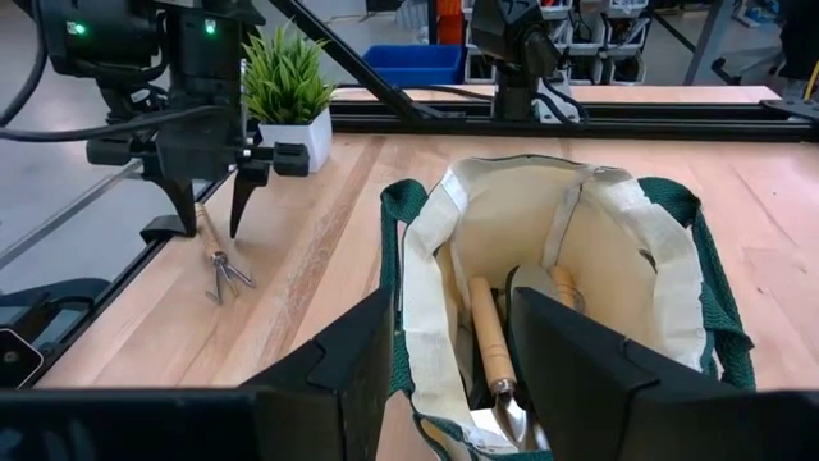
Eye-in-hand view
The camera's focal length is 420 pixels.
sideways move needed to align with the bag at <527, 209>?
Right by 0.066 m.
sideways move needed to align with the wooden tool handle at <499, 370>?
Right by 0.042 m.
Estimate depth: the bag at <527, 209>.
Roughly 0.273 m.
